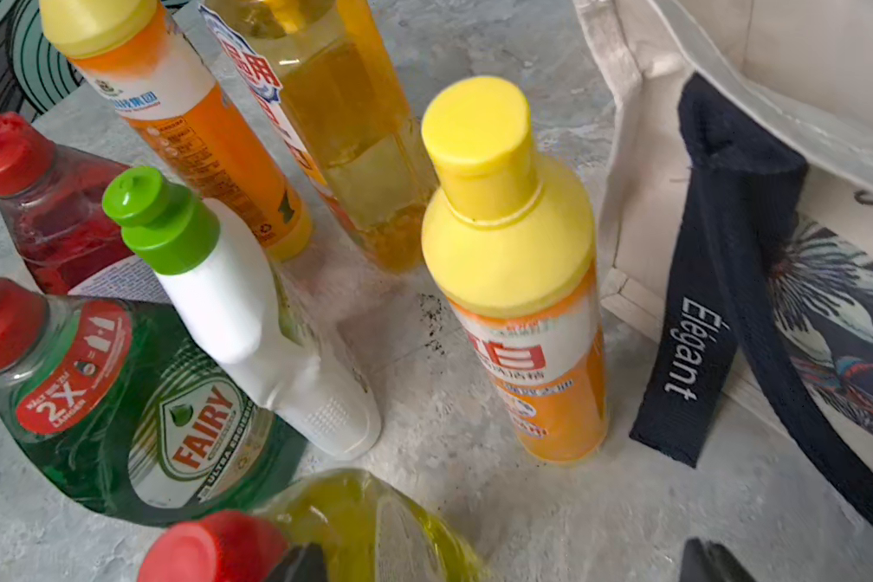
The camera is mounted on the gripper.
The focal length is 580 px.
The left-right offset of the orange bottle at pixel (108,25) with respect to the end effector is 18.3 centimeters to the left.
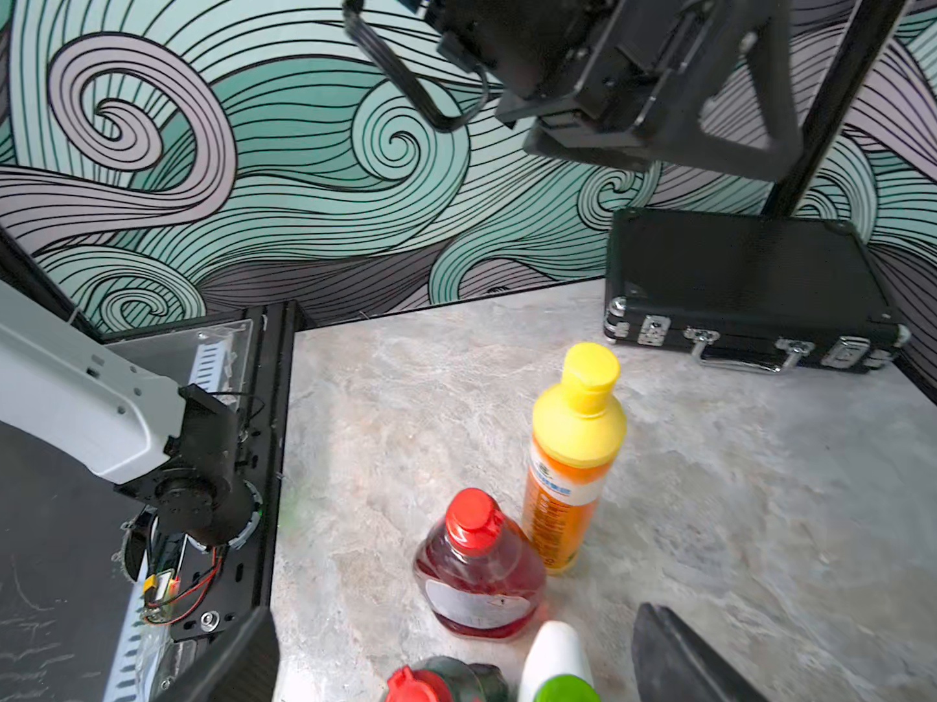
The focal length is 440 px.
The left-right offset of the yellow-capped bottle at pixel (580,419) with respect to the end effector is 7.0 centimeters to the right.
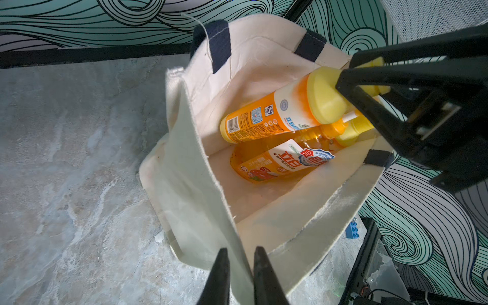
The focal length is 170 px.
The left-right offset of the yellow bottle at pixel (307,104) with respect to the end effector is 7.0 centimeters to the right.
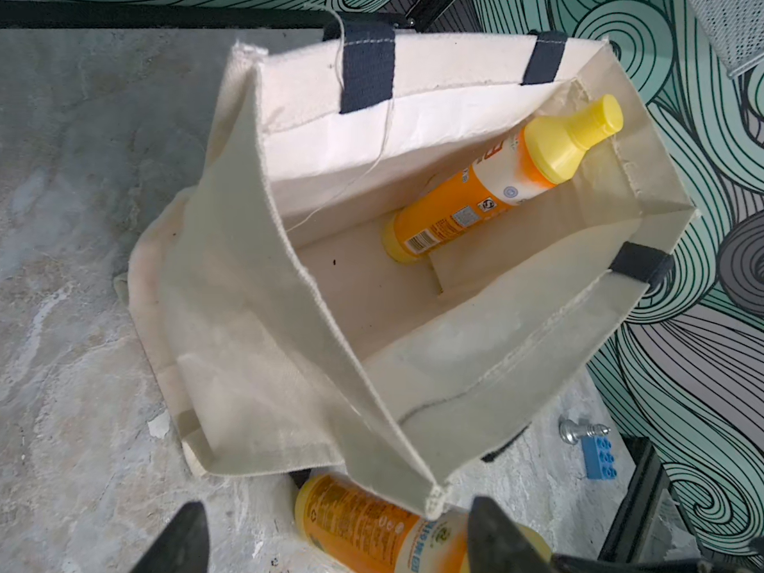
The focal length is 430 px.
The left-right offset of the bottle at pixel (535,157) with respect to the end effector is 15.5 centimeters to the right.
